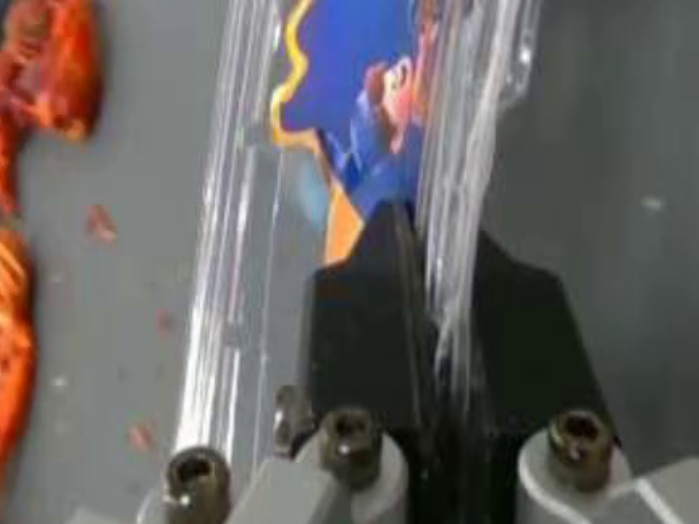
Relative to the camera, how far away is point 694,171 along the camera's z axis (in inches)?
6.00

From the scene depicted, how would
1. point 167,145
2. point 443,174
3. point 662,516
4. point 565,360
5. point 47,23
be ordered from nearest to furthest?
point 662,516, point 565,360, point 443,174, point 167,145, point 47,23

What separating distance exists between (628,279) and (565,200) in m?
0.022

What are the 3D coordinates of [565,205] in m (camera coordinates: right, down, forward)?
(0.048, -0.009, 0.173)

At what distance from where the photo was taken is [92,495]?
311 millimetres

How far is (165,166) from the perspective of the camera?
334mm

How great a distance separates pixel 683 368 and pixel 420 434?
0.238 ft

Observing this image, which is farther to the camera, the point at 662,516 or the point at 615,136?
the point at 615,136

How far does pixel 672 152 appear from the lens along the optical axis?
0.515 feet

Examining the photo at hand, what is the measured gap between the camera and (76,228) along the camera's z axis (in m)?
0.394

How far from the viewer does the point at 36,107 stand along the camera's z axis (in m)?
0.422

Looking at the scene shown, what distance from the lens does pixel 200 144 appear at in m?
0.314

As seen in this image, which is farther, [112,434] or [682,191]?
[112,434]

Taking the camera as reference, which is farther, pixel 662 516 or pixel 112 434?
pixel 112 434

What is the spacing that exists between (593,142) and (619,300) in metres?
0.029

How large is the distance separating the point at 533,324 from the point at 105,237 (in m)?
0.288

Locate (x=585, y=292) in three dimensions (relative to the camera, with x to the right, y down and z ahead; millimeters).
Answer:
(50, 5, 165)

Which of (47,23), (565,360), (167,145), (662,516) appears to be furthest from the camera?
(47,23)

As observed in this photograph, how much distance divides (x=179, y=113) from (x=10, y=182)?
198 mm

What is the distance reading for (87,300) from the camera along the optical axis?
36.0 cm

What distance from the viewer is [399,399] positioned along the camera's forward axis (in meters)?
0.099

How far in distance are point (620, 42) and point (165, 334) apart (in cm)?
19.0

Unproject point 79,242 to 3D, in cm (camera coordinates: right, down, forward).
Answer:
(-13.2, -0.7, 38.4)
